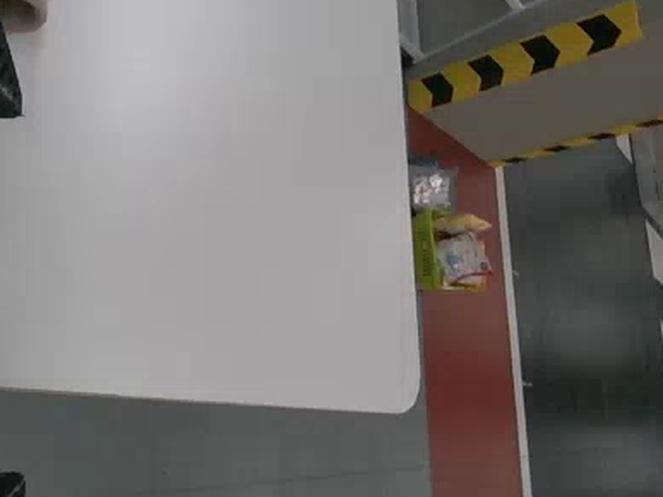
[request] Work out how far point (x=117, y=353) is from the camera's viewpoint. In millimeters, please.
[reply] From the viewpoint of this photo, point (x=117, y=353) is 325 mm away.
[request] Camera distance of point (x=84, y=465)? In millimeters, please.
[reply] The z-distance from the camera to point (x=84, y=465) is 1186 mm.
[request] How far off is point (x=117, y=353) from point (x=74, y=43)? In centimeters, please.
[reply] Between point (x=74, y=43) and point (x=117, y=353), the distance is 16.0 cm.
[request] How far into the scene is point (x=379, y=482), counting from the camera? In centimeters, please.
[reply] Point (x=379, y=482) appears at a camera distance of 195.6 cm.
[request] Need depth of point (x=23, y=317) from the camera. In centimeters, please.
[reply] Relative to the camera, point (x=23, y=317) sits at a depth of 28.9 cm.
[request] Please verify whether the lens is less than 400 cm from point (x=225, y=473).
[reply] Yes
